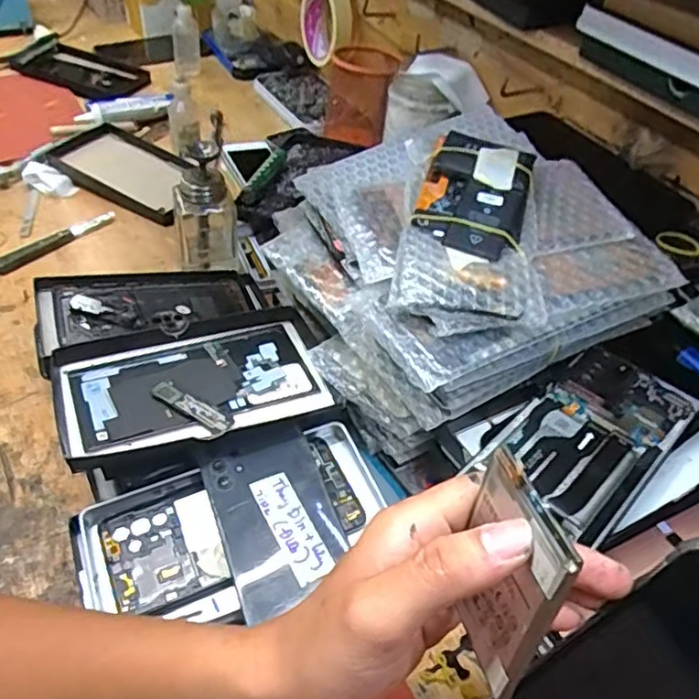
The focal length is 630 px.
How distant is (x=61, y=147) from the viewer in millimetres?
697

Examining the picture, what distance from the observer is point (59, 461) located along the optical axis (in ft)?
1.39

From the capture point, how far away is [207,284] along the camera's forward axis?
55.7 cm

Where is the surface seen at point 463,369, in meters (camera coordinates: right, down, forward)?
(0.062, 0.012, 0.361)

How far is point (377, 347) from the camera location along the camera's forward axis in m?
0.40

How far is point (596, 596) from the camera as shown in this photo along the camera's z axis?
0.865ft

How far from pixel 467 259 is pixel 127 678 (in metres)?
0.28

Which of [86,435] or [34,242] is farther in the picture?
[34,242]

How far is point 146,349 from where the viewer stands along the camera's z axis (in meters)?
0.45

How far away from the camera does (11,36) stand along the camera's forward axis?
0.94 metres

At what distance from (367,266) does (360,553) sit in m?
0.20

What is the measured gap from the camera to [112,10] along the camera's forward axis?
101.5 centimetres

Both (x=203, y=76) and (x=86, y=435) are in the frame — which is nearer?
(x=86, y=435)

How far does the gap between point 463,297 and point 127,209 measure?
0.44 metres

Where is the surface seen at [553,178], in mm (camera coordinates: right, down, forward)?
(135, -112, 458)

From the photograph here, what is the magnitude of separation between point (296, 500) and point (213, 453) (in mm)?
64

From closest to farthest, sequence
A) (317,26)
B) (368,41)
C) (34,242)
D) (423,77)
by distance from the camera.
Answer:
(34,242) < (423,77) < (368,41) < (317,26)

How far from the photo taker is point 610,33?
0.48 m

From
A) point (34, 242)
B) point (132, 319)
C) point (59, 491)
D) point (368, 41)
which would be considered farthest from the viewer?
point (368, 41)

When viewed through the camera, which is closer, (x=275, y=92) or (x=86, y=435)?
(x=86, y=435)

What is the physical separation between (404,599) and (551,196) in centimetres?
31.6

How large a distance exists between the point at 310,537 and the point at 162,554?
0.09 meters

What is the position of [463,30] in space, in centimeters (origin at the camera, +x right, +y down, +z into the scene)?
(10.9, -31.1, 68.1)
